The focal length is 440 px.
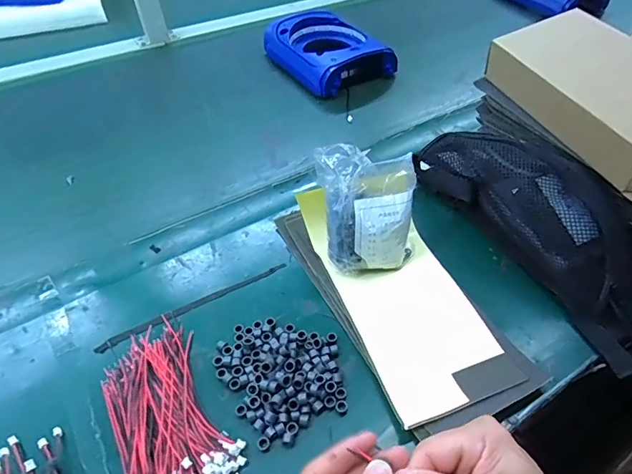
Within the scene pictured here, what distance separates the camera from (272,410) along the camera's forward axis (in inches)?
14.69

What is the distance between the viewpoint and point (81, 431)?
383mm

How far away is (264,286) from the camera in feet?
1.577

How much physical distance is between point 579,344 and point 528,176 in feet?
0.582

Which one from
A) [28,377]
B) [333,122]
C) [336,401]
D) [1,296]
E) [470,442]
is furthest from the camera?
[333,122]

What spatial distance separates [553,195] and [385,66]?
44.5cm

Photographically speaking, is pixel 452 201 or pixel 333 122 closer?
pixel 452 201

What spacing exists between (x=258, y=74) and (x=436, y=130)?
0.350 meters

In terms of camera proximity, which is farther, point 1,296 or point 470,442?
point 1,296

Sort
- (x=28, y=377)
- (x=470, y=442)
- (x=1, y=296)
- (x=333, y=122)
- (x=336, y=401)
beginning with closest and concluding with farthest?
(x=470, y=442)
(x=336, y=401)
(x=28, y=377)
(x=1, y=296)
(x=333, y=122)

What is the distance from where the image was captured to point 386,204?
0.428 meters

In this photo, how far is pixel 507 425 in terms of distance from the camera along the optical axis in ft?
1.187

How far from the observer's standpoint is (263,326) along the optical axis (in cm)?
43.4

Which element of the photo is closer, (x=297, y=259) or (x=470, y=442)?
(x=470, y=442)

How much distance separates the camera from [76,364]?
426 millimetres

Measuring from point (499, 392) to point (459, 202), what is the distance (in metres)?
0.245

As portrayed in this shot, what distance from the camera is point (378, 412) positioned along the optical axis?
0.385 m

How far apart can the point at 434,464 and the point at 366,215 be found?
0.762 ft

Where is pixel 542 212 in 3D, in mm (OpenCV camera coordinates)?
(237, -26, 442)

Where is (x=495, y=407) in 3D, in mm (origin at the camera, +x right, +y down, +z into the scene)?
(153, 144, 360)

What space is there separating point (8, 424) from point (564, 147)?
60.0 centimetres

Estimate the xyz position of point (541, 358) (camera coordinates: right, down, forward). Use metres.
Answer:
(0.214, 0.115, 0.400)

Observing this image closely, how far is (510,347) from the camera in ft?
1.316
